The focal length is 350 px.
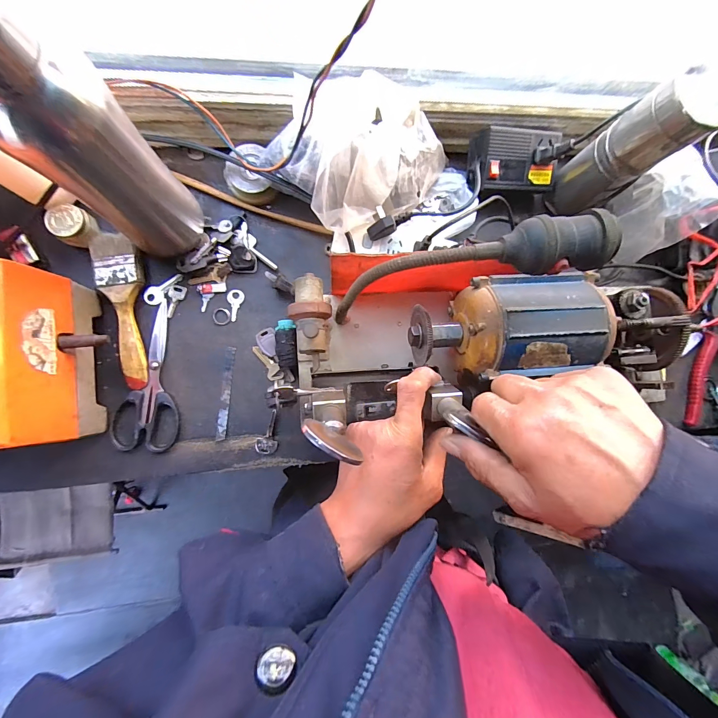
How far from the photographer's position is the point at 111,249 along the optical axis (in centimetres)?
39.1

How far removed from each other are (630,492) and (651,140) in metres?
0.35

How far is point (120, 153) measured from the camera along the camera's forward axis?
0.27m

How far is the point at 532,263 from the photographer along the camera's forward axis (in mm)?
233

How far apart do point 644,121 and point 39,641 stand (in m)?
1.68

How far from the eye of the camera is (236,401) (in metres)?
0.41

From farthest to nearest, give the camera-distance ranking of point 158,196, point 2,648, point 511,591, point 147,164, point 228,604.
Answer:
point 2,648
point 511,591
point 158,196
point 147,164
point 228,604

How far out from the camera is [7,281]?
281 mm

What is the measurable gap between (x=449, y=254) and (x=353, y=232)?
0.20 metres

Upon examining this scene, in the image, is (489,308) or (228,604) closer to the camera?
(228,604)

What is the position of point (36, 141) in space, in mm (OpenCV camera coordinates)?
(-211, -142, 228)

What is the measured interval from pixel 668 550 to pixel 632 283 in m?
0.45

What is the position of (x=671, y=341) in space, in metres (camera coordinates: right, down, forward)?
(0.341, -0.019, 0.381)

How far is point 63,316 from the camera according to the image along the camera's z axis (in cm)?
33.4

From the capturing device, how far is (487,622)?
0.23 m

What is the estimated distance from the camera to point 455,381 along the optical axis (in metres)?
0.40

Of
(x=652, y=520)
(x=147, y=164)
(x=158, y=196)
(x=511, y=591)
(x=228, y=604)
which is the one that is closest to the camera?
(x=652, y=520)

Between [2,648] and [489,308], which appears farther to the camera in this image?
[2,648]

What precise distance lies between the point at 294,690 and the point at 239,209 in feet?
1.44

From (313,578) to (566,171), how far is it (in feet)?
1.68

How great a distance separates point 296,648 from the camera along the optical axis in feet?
0.61

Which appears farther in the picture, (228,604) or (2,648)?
(2,648)

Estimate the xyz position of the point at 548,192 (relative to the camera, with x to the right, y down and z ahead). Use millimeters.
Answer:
(246, -216, 454)
